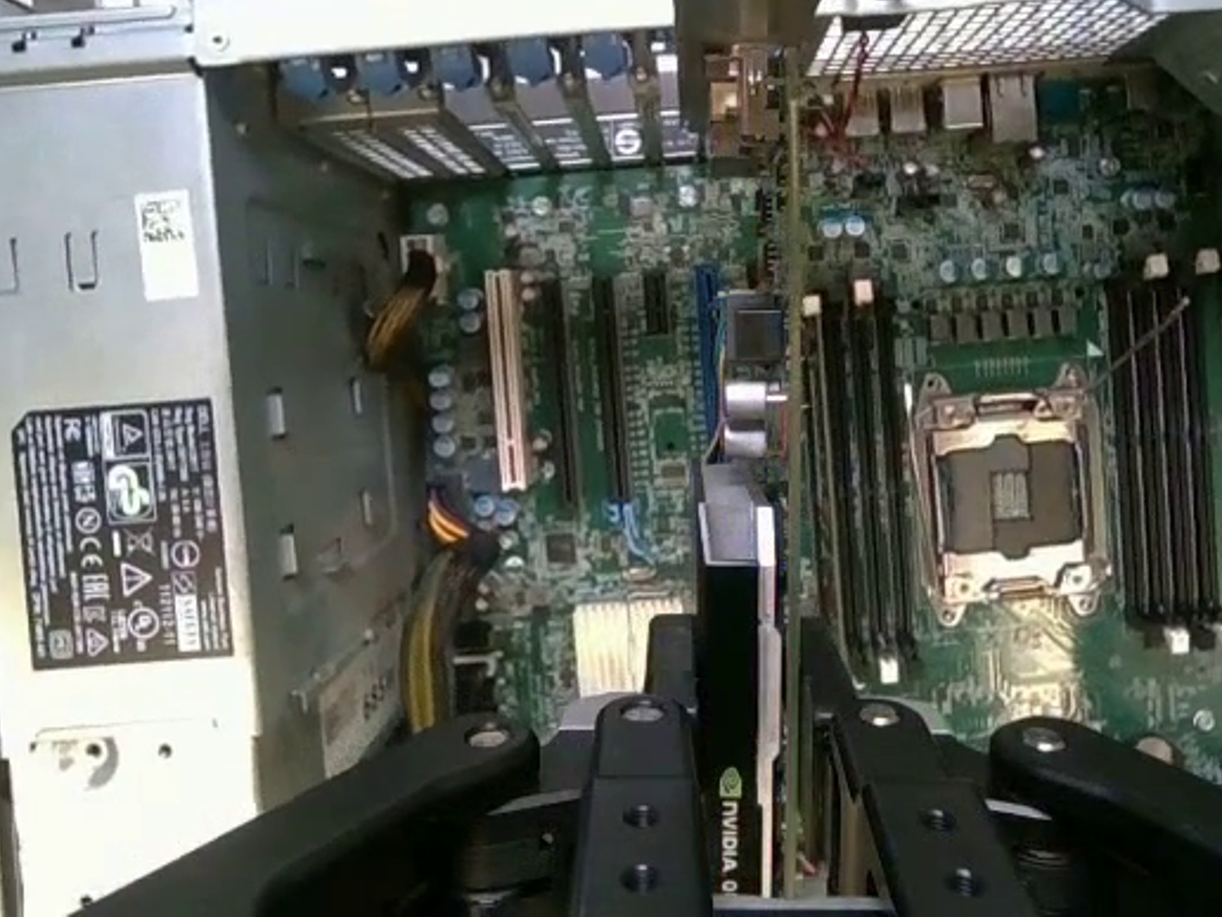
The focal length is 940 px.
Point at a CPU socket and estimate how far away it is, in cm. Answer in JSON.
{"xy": [1007, 460], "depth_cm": 37.3}
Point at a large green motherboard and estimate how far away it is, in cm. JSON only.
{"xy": [991, 242], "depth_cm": 37.2}
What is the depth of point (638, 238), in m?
0.371
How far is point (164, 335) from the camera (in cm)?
22.9
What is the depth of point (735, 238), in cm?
37.2
